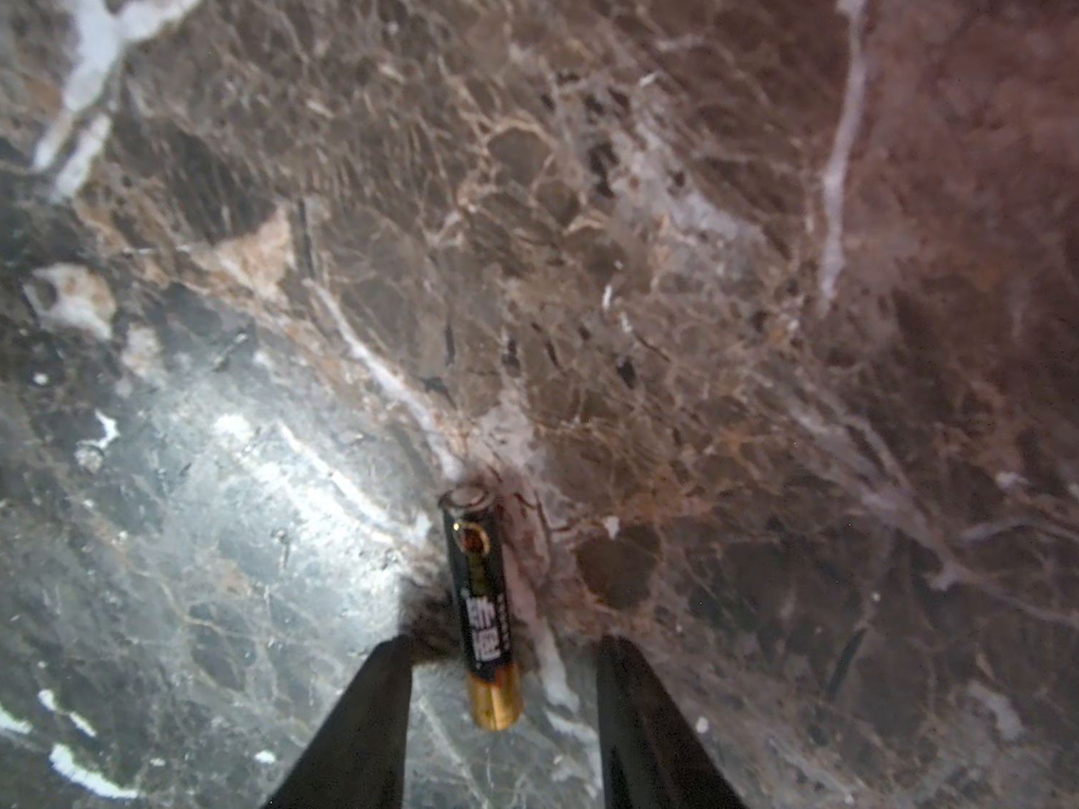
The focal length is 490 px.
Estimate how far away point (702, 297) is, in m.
0.08
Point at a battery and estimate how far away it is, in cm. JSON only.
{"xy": [470, 506], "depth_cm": 8.4}
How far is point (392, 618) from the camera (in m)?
0.10
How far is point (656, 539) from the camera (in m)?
0.09
